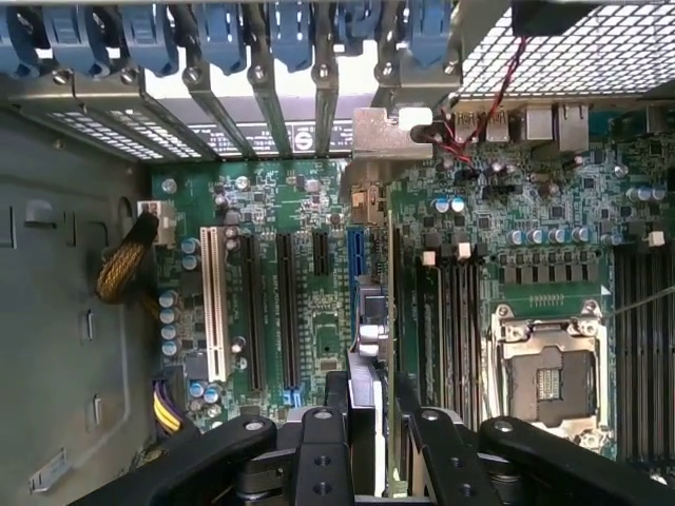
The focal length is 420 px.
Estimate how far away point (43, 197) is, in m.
0.154
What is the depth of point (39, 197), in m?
0.152
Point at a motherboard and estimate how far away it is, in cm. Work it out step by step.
Location: (275, 269)
Edges: (159, 296), (638, 296)
Size in pixels = 638 - 159 = 479 px
True size: about 28.5 cm
Depth = focal length * true size / size in pixels = 420 * 28.5 / 479 = 25.0 cm
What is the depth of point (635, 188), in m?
0.251
